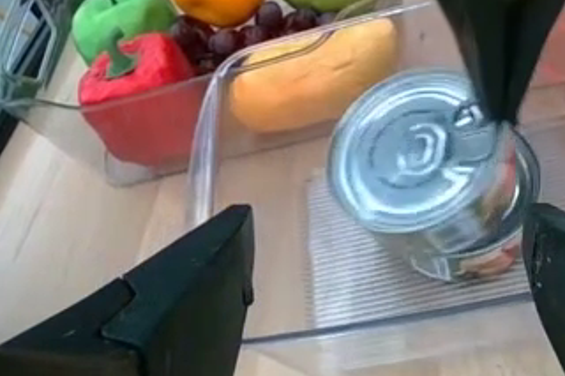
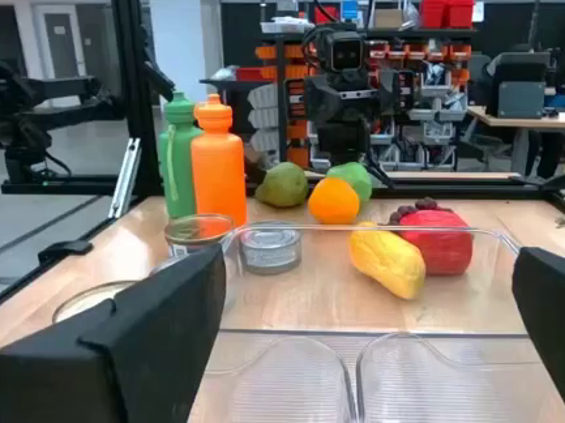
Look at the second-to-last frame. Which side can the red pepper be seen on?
left

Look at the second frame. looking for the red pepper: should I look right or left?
right

